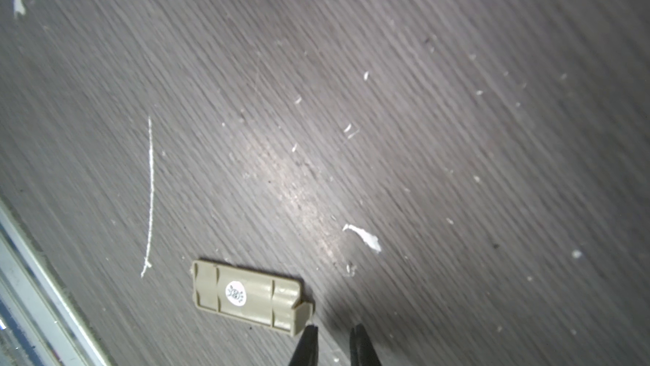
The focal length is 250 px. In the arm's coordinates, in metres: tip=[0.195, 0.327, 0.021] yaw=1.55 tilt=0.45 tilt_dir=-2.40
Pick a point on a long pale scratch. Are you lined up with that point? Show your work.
Long pale scratch: pixel (147, 264)
Going straight down, the gripper lands at: (339, 322)
Gap right in the image ≈ -0.104 m
Gap up in the image ≈ 0.011 m
Image right, in the arm's axes = (cos(yaw), sin(yaw)) = (cos(1.55), sin(1.55)) = (0.021, 1.000)
Image up, in the arm's axes = (-sin(yaw), cos(yaw)) = (-1.000, 0.021)
Move = gap right × image right + gap up × image up = -0.104 × (0.021, 1.000) + 0.011 × (-1.000, 0.021) = (-0.013, -0.104) m
Goal = tip + move = (0.195, 0.327) + (-0.013, -0.104) = (0.182, 0.223) m
Distance to move = √((-0.013)² + (-0.104)²) = 0.105 m
Lined up (within 0.02 m)? 0.105 ≥ 0.02, so no
